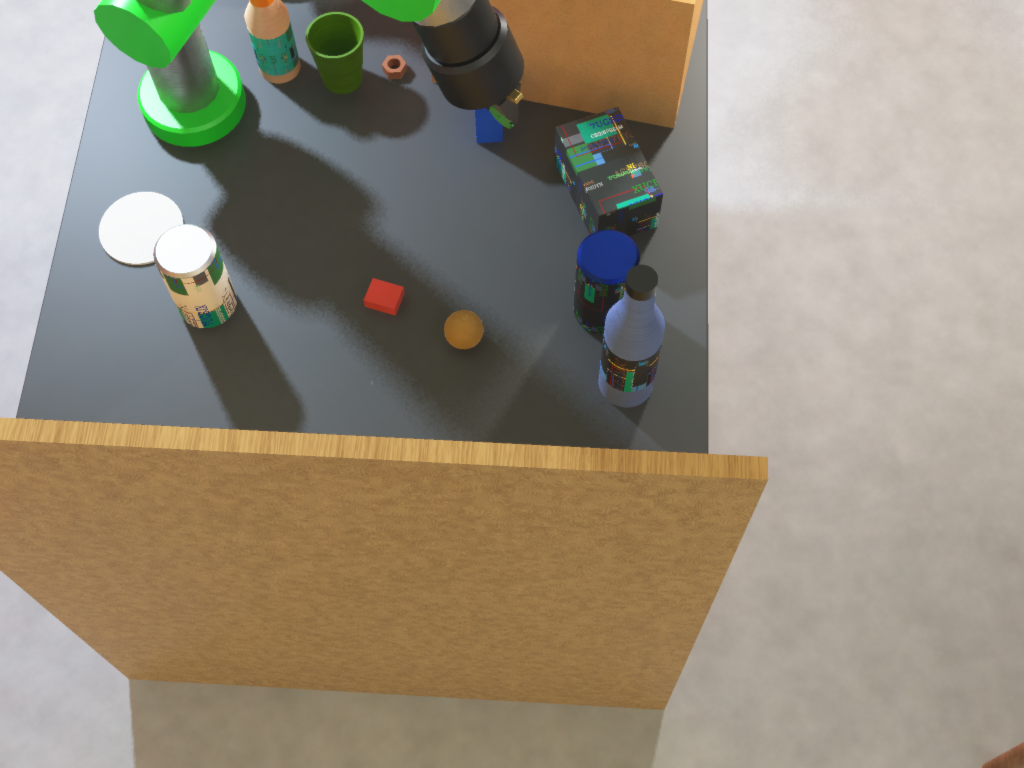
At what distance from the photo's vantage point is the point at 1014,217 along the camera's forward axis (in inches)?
89.51

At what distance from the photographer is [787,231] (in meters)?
2.266

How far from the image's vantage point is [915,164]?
232.0 cm

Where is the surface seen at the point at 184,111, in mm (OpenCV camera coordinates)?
(-386, -321, 1600)

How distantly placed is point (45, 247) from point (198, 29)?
2.889 feet

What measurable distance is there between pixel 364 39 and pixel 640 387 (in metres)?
0.595

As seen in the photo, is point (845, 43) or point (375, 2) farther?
point (845, 43)

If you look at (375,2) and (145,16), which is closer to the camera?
(375,2)

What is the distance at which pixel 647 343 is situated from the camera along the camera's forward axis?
134.5cm

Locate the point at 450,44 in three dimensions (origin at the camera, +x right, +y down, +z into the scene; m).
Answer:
(-0.055, -0.305, 1.221)

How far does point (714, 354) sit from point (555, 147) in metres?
0.690

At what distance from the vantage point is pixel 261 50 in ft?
5.277

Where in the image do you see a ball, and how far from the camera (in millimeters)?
(463, 329), 1470 millimeters

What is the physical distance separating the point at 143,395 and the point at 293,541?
0.285 meters

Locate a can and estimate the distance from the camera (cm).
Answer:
[602, 276], 140.4 cm

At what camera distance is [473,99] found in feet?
4.191

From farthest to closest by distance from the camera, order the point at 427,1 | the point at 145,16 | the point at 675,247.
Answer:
the point at 675,247 > the point at 145,16 > the point at 427,1

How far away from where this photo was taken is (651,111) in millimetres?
1609

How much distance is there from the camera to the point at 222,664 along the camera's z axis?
1837mm
